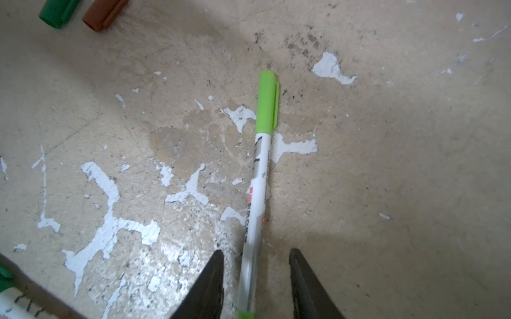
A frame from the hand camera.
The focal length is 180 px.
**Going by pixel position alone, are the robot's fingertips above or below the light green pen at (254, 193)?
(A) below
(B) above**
(A) below

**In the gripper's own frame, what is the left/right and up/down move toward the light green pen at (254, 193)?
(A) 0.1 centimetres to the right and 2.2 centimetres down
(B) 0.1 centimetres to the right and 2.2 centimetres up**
(B) 0.1 centimetres to the right and 2.2 centimetres up

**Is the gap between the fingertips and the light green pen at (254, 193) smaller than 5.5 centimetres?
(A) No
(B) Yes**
(B) Yes

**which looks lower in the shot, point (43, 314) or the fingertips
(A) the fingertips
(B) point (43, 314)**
(B) point (43, 314)

